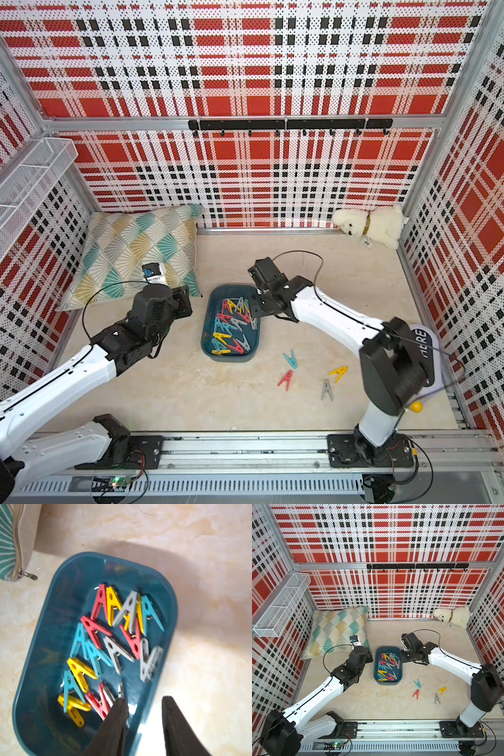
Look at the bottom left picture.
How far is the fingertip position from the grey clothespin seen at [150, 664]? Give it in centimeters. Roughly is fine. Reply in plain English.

Approximately 11 centimetres.

